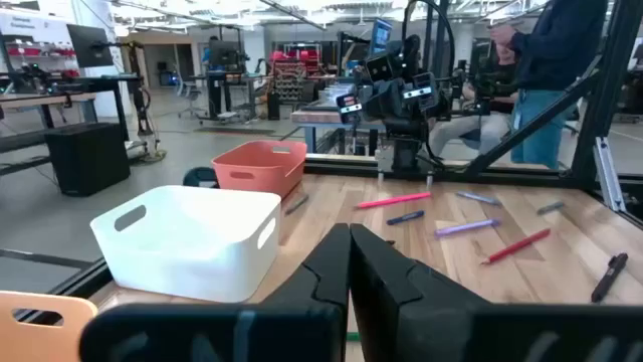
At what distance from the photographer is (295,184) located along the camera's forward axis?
706 mm

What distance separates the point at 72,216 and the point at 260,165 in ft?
8.272

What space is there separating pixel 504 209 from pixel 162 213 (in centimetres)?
58.0

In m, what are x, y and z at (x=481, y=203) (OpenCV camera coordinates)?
(0.301, 0.038, 0.616)

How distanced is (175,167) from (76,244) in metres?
1.575

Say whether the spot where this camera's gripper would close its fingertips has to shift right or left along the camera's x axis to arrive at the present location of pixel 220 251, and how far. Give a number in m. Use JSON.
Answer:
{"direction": "left", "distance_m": 0.118}

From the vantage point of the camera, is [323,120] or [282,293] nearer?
[282,293]

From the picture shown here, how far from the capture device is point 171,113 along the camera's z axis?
5.433 m

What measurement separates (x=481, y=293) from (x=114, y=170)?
11.723 ft

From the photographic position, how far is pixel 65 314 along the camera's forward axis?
0.251m

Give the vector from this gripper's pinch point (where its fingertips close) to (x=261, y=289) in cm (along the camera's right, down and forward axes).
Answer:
(-8.4, 10.6, 27.7)

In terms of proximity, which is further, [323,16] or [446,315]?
[323,16]

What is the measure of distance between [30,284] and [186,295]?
6.646ft

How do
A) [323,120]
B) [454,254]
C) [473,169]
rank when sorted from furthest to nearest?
[323,120]
[473,169]
[454,254]

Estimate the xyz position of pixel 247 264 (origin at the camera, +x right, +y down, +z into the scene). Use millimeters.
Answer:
(-83, 89, 356)

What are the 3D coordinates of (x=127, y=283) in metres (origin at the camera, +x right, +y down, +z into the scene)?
(-0.240, 0.121, 0.394)

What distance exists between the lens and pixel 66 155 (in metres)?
2.754

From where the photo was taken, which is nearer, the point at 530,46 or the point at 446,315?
the point at 446,315

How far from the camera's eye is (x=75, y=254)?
2012mm

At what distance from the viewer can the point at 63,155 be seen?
9.046ft

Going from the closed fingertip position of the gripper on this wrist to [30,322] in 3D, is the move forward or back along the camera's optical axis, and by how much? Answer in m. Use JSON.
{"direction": "forward", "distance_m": 0.169}

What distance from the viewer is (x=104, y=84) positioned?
3430 mm

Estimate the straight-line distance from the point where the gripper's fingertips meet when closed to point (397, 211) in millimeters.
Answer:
497

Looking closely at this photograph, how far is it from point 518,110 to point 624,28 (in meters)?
1.538

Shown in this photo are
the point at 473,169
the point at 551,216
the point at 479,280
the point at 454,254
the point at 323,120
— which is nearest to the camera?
the point at 479,280

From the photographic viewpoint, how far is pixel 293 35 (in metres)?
4.882

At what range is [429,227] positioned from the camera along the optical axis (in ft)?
1.740
